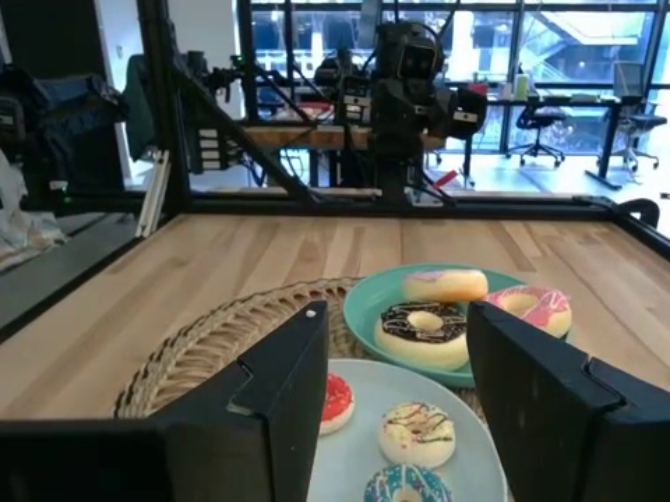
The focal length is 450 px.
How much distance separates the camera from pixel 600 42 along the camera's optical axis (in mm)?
3766

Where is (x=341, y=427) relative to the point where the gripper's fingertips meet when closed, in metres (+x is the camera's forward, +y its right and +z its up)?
(0.204, -0.013, -0.104)

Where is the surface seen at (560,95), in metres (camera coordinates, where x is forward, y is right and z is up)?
(3.903, 2.014, 1.389)

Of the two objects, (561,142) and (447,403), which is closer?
(447,403)

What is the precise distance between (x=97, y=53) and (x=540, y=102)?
135.72 inches

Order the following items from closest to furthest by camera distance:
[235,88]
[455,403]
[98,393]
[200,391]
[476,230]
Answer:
[200,391] → [455,403] → [98,393] → [476,230] → [235,88]

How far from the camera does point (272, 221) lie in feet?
2.474

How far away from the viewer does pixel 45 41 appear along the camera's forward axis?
2.834 meters

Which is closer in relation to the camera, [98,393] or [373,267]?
[98,393]

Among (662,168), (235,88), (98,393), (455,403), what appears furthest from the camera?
(662,168)

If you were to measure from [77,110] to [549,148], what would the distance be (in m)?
4.051

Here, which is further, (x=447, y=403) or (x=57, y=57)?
(x=57, y=57)

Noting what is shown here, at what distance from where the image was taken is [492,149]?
4203 mm

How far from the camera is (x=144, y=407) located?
344 mm

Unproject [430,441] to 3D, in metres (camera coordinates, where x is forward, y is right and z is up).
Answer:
(0.276, 0.059, -0.117)

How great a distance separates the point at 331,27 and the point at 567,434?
4.270m

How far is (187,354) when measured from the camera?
1.346ft

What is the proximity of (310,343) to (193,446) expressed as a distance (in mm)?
45

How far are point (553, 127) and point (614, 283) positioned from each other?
4.015 metres

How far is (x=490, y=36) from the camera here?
394.5 cm

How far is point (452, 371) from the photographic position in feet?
1.145

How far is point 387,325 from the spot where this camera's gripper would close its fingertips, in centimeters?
26.7

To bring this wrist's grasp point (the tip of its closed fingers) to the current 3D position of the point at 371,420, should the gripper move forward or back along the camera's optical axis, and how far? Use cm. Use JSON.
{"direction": "forward", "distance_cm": 21.0}

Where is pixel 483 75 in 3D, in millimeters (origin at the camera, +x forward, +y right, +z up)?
(4066, 1368, 1608)

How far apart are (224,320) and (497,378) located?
401 millimetres

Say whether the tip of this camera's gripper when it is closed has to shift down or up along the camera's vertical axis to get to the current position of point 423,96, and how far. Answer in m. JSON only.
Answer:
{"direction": "up", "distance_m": 0.213}

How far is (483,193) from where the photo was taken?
31.86 inches
